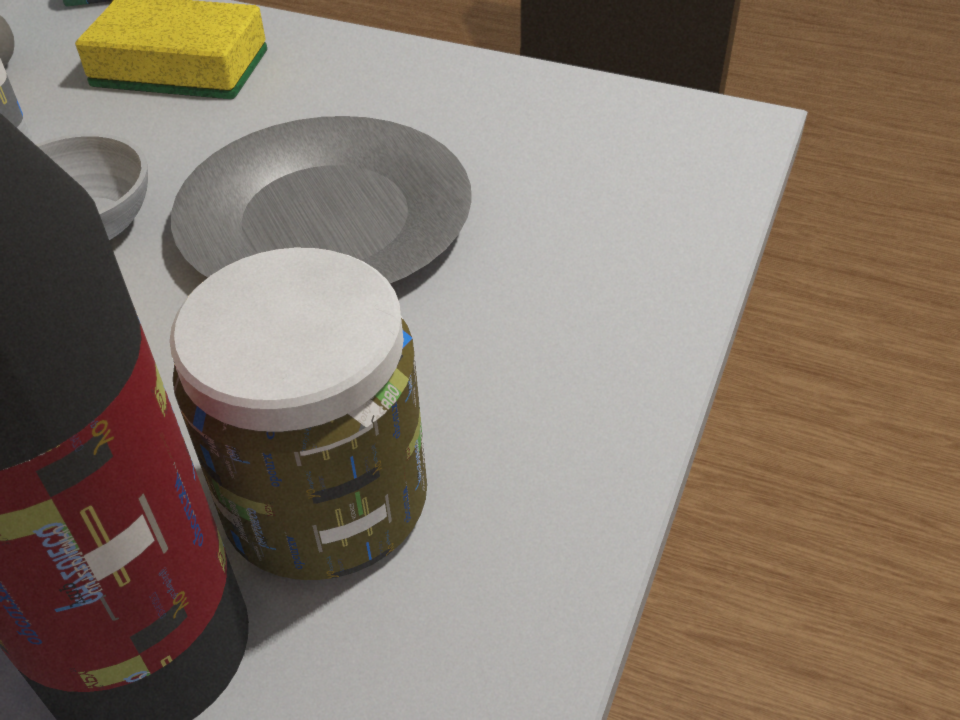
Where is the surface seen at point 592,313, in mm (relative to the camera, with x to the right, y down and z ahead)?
(55, -23, 481)

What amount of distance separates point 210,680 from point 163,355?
0.18 m

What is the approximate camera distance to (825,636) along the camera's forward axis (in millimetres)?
1142

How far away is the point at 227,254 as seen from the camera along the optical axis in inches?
19.72

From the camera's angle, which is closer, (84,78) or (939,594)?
(84,78)

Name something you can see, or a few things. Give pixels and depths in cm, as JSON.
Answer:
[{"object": "plate", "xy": [325, 196], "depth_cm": 54.4}, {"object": "jar", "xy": [303, 410], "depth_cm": 31.1}]

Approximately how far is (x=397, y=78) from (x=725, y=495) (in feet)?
2.71

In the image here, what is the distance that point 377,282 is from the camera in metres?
0.34

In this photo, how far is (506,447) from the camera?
0.42 m

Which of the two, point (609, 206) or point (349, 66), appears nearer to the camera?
point (609, 206)

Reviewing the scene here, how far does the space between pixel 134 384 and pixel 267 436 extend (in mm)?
70

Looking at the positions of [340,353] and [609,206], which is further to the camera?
[609,206]

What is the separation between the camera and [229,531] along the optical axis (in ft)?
1.23

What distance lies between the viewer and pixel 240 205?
1.764 ft

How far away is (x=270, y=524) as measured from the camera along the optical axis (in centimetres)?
35.1

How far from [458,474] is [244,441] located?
119 mm

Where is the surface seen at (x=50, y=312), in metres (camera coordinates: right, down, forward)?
(-0.095, -0.010, 0.218)

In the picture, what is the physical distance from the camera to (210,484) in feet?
1.18
